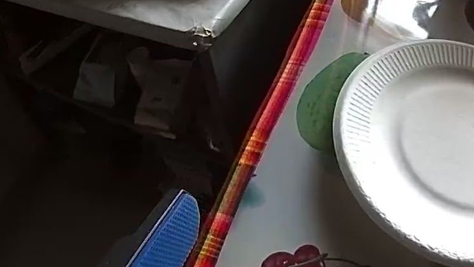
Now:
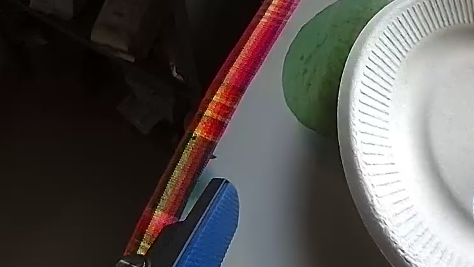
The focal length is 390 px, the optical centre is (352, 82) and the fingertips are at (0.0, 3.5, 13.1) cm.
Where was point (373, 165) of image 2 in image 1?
[362, 168]
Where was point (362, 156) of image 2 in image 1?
[353, 162]
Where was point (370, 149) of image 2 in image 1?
[358, 157]
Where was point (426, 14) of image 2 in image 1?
[393, 63]
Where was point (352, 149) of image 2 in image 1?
[345, 159]
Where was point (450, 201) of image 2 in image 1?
[422, 188]
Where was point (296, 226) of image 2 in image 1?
[314, 213]
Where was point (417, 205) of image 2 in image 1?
[398, 192]
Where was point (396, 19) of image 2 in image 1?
[370, 69]
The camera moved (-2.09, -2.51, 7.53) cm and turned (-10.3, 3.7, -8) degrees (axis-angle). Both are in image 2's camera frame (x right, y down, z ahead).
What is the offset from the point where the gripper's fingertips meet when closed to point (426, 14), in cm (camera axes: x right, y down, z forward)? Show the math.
In image 1: (393, 63)
Lens distortion: small
Corrected for the turn = (393, 63) rotated by (10.3, -3.7, 8) degrees = (376, -4)
Disparity in x = 376 - 426 = -50 px
Pixels from centre = 376 - 352 = 24 px
Depth = (focal length × move right - pixels from centre × move ahead) / disparity = (390 × (-2.09) - 24 × 7.53) / (-50) = (-815.1 - 180.72) / (-50) = -995.82 / (-50) = 19.9 cm
Right of the camera = (x - centre x) × depth / focal length = (426 - 352) × 19.9 / 390 = 3.8 cm
Down from the camera = (y - centre y) × depth / focal length = (14 - 82) × 19.9 / 390 = -3.5 cm
Offset = (right, down, depth) - fingertips = (3.8, -3.5, 19.9) - (0.0, 3.5, 13.1) = (3.8, -7.0, 6.8) cm
Between the fingers? no
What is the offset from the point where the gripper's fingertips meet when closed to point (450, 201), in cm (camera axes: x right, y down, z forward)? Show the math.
In image 1: (422, 188)
Lens distortion: small
Corrected for the turn = (422, 188) rotated by (10.3, -3.7, 8) degrees = (384, 122)
Disparity in y = 122 - 201 = -79 px
Pixels from centre = 122 - 82 = 40 px
Depth = (focal length × move down - pixels from centre × move ahead) / disparity = (390 × (-2.51) - 40 × 7.53) / (-79) = (-978.9 - 301.2) / (-79) = -1280.1 / (-79) = 16.2 cm
Right of the camera ≈ 4.3 cm
Down from the camera ≈ 5.2 cm
Offset = (right, down, depth) - fingertips = (4.3, 5.2, 16.2) - (0.0, 3.5, 13.1) = (4.3, 1.7, 3.1) cm
Between the fingers? no
